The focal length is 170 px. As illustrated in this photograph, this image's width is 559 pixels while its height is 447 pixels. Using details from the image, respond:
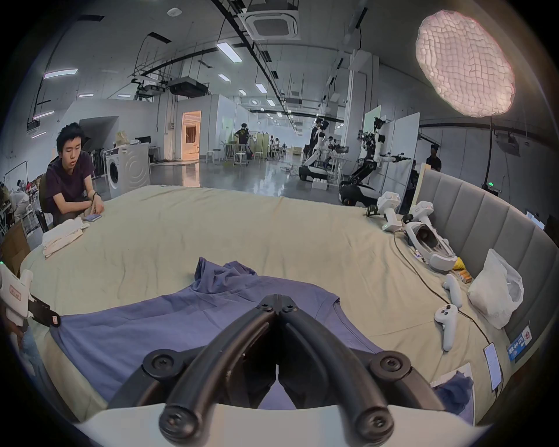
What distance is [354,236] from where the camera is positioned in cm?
59.7

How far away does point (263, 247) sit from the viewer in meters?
0.475

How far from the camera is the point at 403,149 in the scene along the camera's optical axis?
2075 millimetres

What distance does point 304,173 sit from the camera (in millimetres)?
3761

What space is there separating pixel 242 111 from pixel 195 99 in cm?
215.9

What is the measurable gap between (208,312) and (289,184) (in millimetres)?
3400

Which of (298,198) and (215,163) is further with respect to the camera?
(215,163)

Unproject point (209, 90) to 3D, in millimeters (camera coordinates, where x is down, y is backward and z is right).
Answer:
(-5688, -5138, -3000)

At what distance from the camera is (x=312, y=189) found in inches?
130.21

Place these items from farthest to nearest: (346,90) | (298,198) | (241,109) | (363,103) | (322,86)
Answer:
(241,109)
(322,86)
(346,90)
(363,103)
(298,198)

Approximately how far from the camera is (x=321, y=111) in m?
5.762

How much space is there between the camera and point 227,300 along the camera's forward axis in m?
0.295

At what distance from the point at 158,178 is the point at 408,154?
539.8cm

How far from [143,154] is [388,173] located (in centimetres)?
428.6

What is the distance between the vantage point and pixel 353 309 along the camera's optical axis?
0.301 metres

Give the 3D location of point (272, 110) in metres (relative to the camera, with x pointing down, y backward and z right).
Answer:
(-4.699, -5.828, -0.279)

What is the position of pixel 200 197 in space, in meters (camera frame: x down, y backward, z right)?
(-0.138, -0.809, -0.423)

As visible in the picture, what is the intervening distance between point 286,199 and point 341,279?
1.991 feet

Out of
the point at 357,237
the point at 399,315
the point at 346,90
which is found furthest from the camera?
the point at 346,90

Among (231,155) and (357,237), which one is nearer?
(357,237)

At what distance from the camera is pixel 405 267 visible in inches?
17.08

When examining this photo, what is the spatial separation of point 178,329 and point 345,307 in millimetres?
331
